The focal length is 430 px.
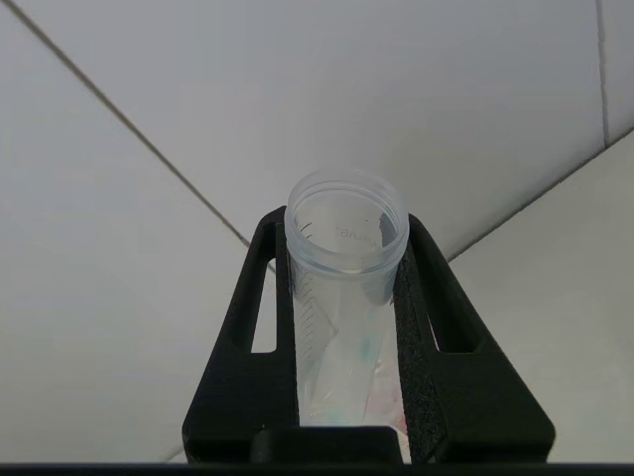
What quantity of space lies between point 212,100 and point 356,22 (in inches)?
5.02

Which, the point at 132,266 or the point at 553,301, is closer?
the point at 132,266

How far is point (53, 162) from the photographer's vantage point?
11.91 inches

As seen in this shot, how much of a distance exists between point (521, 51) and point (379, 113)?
152 millimetres

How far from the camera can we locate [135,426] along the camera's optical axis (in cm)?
49.1

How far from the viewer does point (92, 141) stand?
12.05 inches

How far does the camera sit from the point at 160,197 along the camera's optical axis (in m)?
0.349

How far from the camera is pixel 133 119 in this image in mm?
308

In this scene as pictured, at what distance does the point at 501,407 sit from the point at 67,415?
50.0 cm

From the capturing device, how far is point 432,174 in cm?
44.8

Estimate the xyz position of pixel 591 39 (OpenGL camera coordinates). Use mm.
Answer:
(272, 197, -427)

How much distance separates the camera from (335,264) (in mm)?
106

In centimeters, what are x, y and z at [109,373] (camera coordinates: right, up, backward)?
(-21.4, -13.9, -43.0)

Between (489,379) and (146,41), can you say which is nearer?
(489,379)

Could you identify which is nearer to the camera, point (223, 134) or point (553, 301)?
point (223, 134)

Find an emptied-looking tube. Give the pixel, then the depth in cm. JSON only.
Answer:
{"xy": [346, 264], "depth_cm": 10.6}

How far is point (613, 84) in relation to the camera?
475mm

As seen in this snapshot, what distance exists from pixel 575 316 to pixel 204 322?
1.224ft
